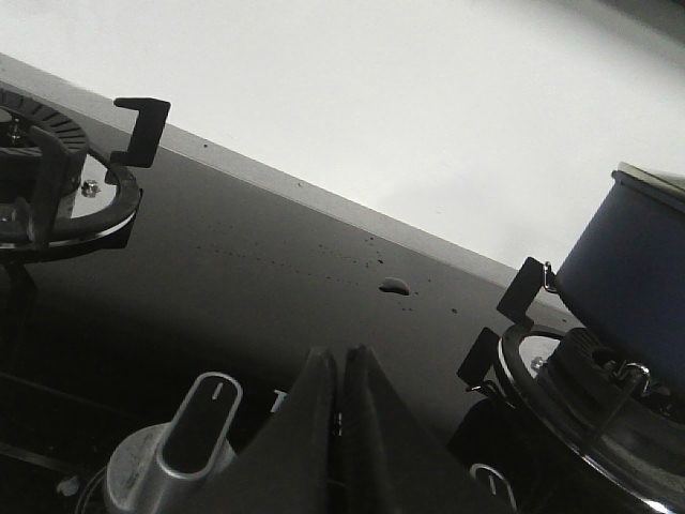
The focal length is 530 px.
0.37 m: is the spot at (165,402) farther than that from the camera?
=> no
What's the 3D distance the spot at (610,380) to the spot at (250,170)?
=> 0.358 m
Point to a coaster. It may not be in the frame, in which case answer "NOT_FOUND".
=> NOT_FOUND
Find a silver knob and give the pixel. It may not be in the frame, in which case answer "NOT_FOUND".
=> (187,439)
